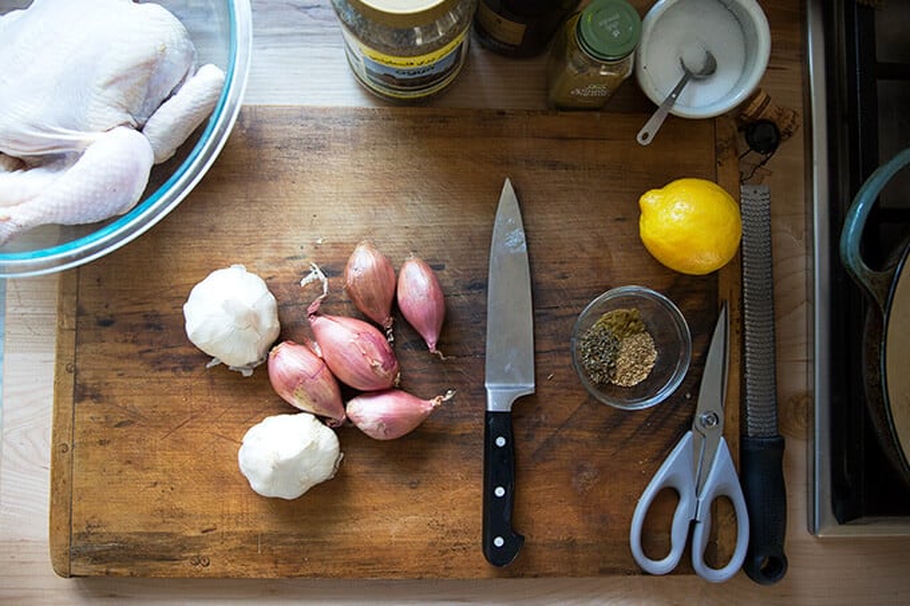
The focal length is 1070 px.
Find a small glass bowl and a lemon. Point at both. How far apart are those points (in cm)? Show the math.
Small glass bowl: at (664, 344), depth ≈ 85.4 cm
Lemon: at (691, 225), depth ≈ 79.6 cm
Offset in the image plane ≈ 9.1 cm
Depth offset = 85.4 - 79.6 = 5.8 cm
Straight-line distance = √(offset in the image plane² + depth offset²) = √(9.1² + 5.8²) = 10.8 cm
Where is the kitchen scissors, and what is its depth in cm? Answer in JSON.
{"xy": [699, 476], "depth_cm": 83.8}
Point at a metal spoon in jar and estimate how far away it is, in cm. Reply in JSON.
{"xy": [676, 91], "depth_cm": 81.0}
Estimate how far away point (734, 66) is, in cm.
82.3
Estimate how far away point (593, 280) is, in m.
0.853
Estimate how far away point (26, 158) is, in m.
0.793
